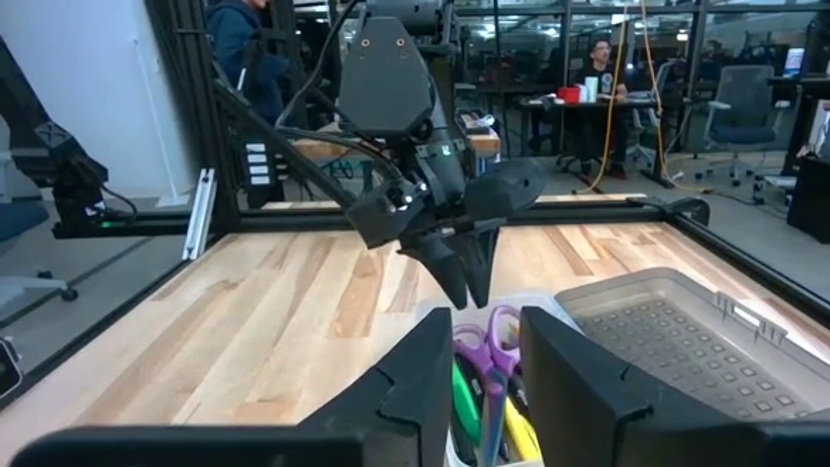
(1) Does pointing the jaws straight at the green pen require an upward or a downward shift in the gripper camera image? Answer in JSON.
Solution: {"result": "down"}
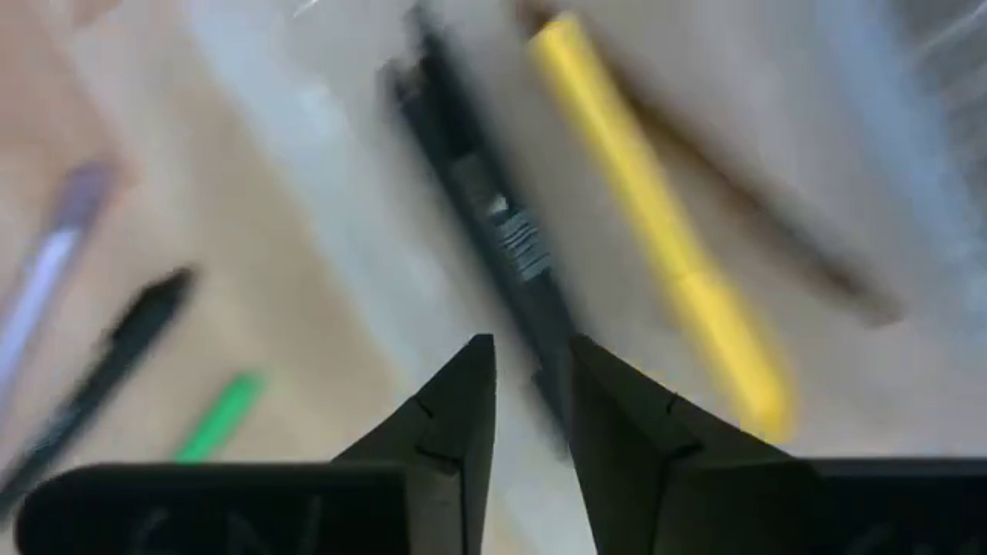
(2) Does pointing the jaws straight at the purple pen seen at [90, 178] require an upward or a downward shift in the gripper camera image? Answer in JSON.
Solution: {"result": "up"}
